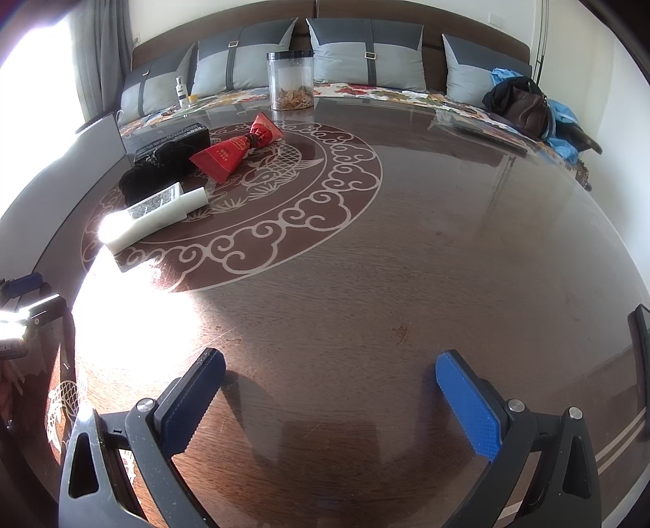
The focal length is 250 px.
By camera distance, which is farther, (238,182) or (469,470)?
(238,182)

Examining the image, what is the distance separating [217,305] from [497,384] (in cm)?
16.1

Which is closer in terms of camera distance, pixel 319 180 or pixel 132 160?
pixel 319 180

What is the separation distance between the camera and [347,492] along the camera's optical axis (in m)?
0.08

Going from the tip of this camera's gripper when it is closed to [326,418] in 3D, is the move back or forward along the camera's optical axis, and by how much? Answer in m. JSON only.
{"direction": "back", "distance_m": 0.031}

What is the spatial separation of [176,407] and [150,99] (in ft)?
5.46

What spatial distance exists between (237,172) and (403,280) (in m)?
0.19

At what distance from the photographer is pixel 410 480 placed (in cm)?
7.8

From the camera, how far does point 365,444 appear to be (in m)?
0.09

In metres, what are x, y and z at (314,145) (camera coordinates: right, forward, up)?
(-0.016, 0.260, 0.153)

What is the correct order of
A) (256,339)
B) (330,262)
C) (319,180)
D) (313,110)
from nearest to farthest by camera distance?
(256,339), (330,262), (319,180), (313,110)

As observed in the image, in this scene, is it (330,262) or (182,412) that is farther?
(330,262)

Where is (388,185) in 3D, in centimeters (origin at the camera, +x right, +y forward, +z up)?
(5.3, 20.6, 8.1)

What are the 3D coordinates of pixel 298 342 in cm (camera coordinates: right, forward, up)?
(-1.5, 12.1, -3.2)

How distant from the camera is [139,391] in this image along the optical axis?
9.7 cm

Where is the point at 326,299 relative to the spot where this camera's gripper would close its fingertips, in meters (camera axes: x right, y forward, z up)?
(-0.002, 0.006, 0.025)

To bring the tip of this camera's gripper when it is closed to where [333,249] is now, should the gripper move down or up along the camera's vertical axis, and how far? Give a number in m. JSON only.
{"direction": "up", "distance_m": 0.055}

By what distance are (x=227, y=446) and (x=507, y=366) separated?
0.15m

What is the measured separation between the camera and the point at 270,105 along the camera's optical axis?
384mm

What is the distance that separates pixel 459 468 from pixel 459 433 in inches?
0.73

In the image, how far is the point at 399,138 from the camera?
0.28m

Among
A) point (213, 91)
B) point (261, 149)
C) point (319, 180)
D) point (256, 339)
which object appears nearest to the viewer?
point (256, 339)

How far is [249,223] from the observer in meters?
0.17

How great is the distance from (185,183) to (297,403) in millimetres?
240

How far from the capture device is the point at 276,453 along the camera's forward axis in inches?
3.43

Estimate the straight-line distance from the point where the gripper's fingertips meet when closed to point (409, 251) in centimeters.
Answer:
8.0

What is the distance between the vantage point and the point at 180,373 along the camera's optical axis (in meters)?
0.11
